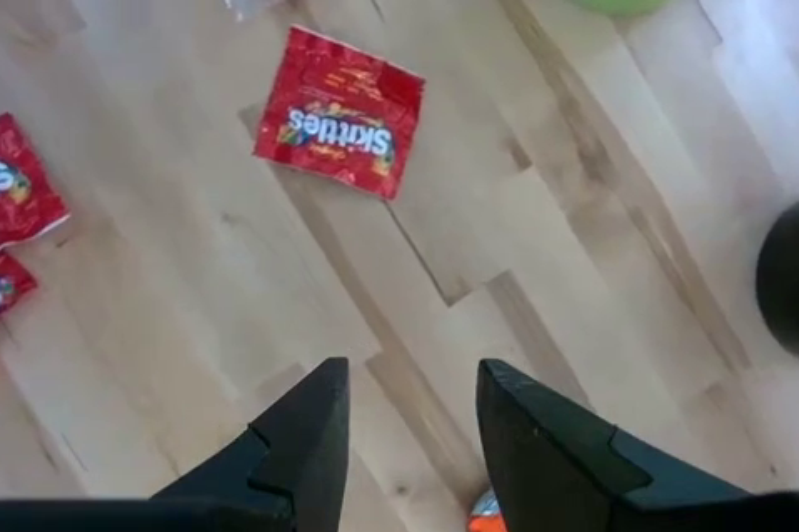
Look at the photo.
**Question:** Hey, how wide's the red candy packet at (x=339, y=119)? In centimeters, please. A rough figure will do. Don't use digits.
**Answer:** eight centimetres

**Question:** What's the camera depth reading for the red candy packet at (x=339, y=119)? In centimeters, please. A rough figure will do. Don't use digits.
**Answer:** thirty centimetres

